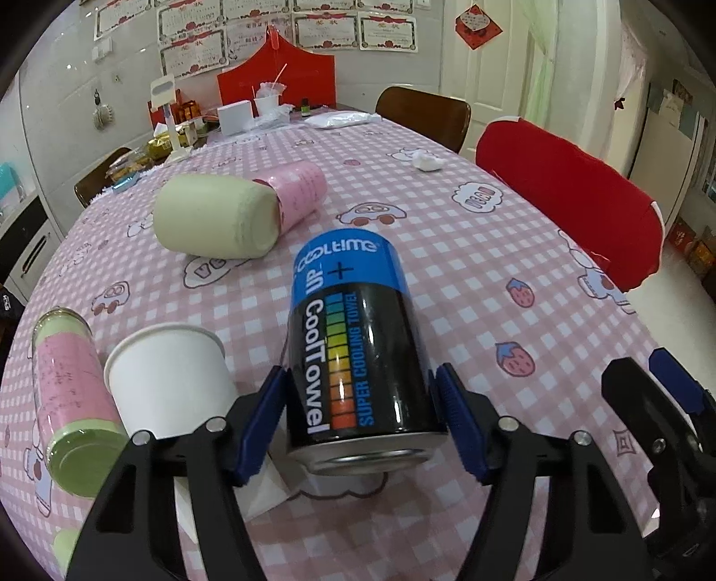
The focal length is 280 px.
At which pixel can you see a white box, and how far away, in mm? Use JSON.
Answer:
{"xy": [235, 116], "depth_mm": 573}

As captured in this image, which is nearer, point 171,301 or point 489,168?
point 171,301

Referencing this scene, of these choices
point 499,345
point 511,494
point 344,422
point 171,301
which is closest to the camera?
point 511,494

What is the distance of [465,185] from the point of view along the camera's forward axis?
32.7 cm

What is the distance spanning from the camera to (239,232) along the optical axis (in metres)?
0.186

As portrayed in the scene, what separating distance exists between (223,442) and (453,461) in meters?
0.113

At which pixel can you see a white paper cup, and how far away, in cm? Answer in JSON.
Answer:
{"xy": [170, 379], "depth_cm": 8.8}

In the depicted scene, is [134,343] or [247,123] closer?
[134,343]

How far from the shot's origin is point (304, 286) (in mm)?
124

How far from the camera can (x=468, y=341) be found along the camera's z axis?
17.1 centimetres

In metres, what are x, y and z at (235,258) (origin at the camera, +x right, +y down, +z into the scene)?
(-0.113, -0.036, 0.230)

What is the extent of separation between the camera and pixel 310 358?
98mm

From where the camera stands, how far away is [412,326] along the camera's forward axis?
0.115 m

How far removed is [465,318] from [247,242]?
17.0 cm

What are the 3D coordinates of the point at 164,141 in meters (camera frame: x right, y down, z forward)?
(-0.537, -0.430, 0.519)

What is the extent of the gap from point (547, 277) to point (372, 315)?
0.199 m

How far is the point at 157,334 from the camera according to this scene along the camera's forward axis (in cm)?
9.7

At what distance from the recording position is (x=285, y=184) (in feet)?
0.706

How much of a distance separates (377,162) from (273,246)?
23.1cm
